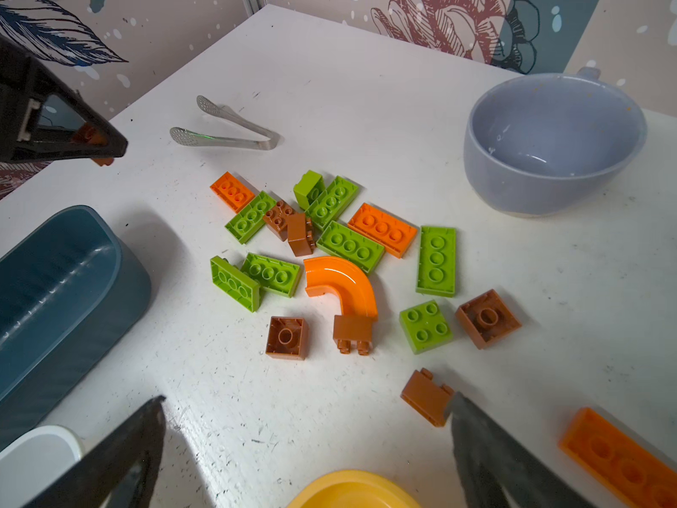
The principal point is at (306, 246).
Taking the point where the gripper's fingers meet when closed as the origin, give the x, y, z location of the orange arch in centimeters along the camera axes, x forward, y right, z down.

18.9, 2.5, -2.4

